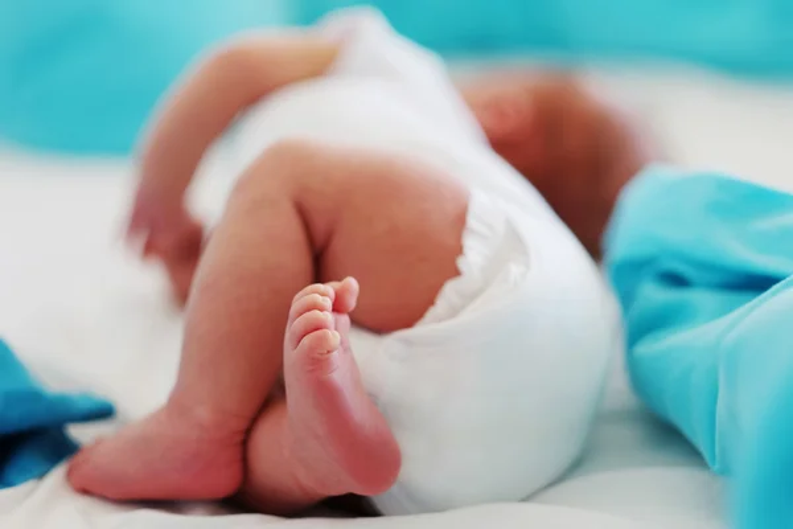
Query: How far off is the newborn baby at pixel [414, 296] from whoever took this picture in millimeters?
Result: 599 millimeters.
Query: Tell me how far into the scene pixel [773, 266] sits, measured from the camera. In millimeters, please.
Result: 610 millimeters.
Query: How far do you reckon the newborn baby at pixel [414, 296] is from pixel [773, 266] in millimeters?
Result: 147 millimeters.
